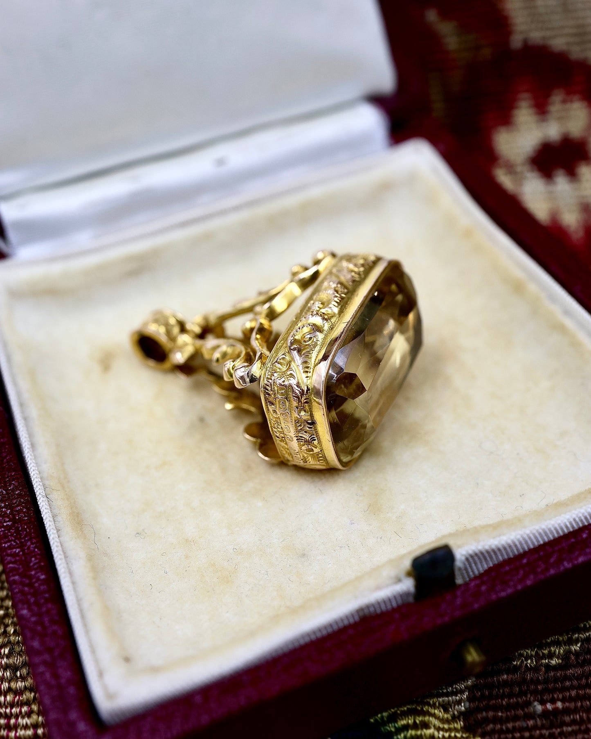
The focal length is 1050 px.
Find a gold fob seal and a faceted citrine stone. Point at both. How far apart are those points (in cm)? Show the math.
Gold fob seal: pixel (304, 358), depth ≈ 12.3 cm
Faceted citrine stone: pixel (372, 362), depth ≈ 12.6 cm
Gap in the image plane ≈ 0.8 cm
Depth gap = 12.6 − 12.3 = 0.3 cm
Distance = √(gap in the image plane² + depth gap²) = √(0.8² + 0.3²) = 0.9 cm
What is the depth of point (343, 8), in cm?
16.7
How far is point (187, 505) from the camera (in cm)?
13.0
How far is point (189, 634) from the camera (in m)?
0.117
